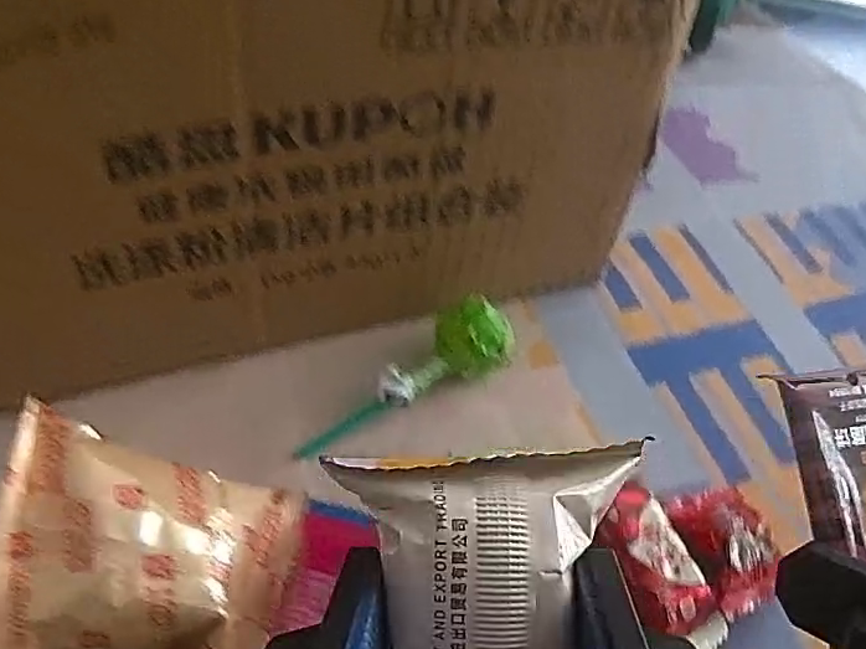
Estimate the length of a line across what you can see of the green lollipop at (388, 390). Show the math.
Real span ≈ 7.5 cm
Opposite edges: (297, 448), (505, 318)
Span in pixels = √((505 - 297)² + (448 - 318)²) = 245 px
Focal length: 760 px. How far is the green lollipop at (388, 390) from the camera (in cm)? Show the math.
Distance = focal length · real span / span in pixels = 760 · 7.5 / 245 = 23.3 cm
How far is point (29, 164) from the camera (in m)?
0.154
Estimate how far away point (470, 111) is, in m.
0.195
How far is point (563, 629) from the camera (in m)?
0.107
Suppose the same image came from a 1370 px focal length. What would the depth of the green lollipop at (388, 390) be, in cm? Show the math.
Distance = focal length · real span / span in pixels = 1370 · 7.5 / 245 = 41.9 cm
